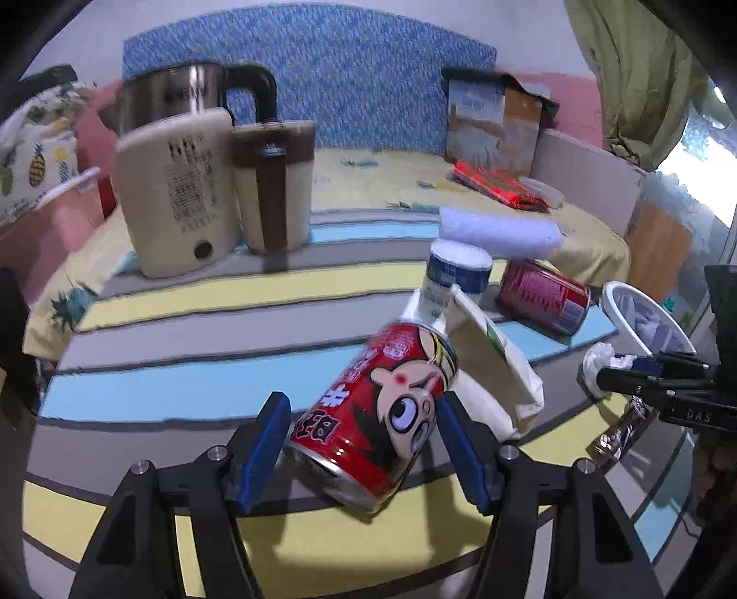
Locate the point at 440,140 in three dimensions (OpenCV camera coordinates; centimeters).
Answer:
(41.5, -101.4, 130.0)

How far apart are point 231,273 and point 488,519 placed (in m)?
0.282

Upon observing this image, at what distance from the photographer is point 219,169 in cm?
21.1

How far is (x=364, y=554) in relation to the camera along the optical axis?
97 mm

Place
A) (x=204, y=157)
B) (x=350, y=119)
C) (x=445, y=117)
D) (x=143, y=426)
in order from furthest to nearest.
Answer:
(x=445, y=117)
(x=350, y=119)
(x=204, y=157)
(x=143, y=426)

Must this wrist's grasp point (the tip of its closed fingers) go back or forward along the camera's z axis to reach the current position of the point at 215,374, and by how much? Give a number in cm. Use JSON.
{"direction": "forward", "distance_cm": 3.3}

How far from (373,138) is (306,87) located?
1.429 feet

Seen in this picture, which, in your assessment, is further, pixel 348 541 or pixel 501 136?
pixel 501 136

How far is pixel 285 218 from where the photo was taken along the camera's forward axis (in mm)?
224

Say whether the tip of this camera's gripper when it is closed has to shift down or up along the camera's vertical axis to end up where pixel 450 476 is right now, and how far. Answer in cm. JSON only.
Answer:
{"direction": "down", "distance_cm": 4.6}

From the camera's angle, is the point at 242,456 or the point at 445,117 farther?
the point at 445,117

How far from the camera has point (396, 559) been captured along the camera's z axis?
95 millimetres

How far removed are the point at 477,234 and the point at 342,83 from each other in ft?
4.320

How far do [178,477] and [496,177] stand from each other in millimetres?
1239

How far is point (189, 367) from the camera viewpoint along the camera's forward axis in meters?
0.165

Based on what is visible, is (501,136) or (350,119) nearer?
(501,136)

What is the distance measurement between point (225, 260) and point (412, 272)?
19.5 cm

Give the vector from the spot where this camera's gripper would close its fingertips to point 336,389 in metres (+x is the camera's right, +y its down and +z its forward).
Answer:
(-0.012, -0.007, -0.016)

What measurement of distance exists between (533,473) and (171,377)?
20.1 cm

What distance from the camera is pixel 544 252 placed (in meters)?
0.201

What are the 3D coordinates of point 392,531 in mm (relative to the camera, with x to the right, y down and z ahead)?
(12, 97, 106)

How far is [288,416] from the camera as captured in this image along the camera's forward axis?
107 millimetres

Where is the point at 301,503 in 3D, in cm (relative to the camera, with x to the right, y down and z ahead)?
(-3.1, 8.6, 11.3)

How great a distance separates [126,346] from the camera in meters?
0.167

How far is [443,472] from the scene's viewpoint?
131 mm

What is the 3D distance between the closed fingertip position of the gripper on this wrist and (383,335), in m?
0.031

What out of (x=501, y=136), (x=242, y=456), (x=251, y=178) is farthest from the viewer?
(x=501, y=136)
